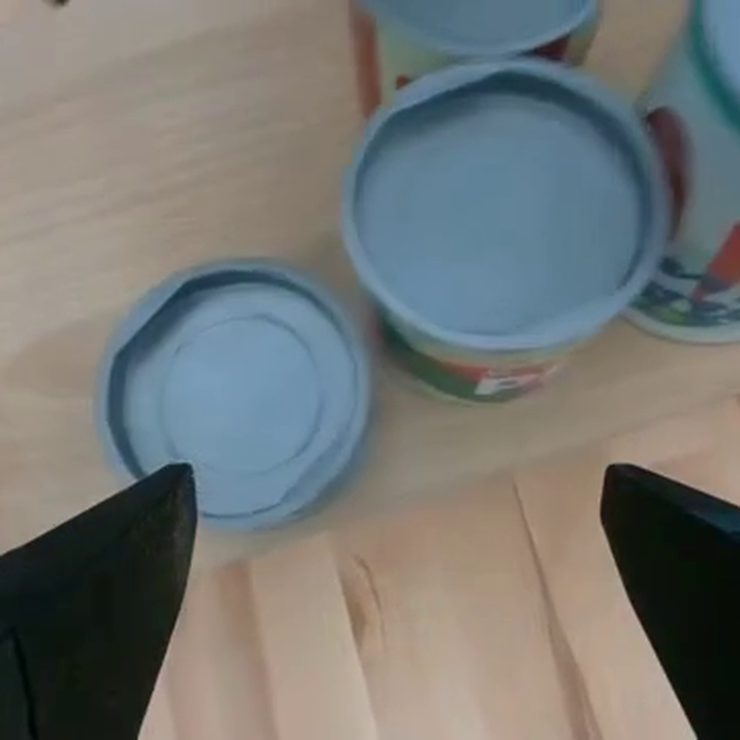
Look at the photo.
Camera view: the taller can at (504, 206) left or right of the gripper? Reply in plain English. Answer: Relative to the end effector, the taller can at (504, 206) falls on the right.
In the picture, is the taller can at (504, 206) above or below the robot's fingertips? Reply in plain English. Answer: In the picture, the taller can at (504, 206) is above the robot's fingertips.
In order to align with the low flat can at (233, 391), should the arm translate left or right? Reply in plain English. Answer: The low flat can at (233, 391) is positioned to the gripper's left.
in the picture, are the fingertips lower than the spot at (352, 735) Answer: No.
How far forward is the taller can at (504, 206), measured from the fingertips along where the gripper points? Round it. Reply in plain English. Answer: Only counting the approach direction, the taller can at (504, 206) is forward of the fingertip plane by 5 cm.
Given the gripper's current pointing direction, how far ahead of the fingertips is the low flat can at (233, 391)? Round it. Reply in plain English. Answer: The fingertips would draw even with the low flat can at (233, 391) after a forward move of 5 cm.
